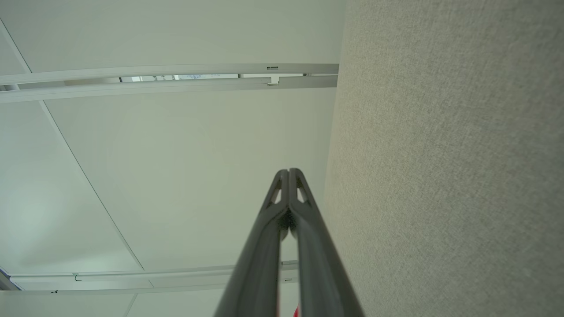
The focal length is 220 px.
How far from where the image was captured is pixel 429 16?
0.541 feet

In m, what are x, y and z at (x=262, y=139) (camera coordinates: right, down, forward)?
(-0.071, -0.067, 0.825)

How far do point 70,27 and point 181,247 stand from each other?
39.81 inches

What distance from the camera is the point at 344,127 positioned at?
1.191 feet

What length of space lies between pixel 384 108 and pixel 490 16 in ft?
0.388

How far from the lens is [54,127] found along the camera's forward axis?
0.746m

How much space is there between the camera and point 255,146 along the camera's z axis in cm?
83.8

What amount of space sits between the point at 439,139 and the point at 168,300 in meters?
1.609

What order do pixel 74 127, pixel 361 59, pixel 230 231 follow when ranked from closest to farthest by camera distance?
1. pixel 361 59
2. pixel 74 127
3. pixel 230 231

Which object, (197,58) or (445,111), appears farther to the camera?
(197,58)

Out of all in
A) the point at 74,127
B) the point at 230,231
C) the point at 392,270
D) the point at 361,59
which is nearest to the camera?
the point at 392,270

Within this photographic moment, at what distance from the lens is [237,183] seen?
92.9 cm

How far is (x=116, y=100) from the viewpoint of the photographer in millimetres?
717

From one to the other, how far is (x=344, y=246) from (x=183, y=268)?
1.176 m

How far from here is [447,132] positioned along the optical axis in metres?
0.157

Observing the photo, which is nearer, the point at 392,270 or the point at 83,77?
the point at 392,270

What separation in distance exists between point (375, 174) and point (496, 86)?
0.502 ft

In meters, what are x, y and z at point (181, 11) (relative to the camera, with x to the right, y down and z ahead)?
(-0.284, -0.414, 0.601)

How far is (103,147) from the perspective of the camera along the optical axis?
0.803 metres

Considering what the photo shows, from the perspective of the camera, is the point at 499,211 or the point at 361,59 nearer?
the point at 499,211

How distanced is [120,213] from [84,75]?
2.037 feet

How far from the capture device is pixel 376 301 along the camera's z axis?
27.5 centimetres

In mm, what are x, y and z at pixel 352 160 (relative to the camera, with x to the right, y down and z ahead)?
(108, 5, 332)
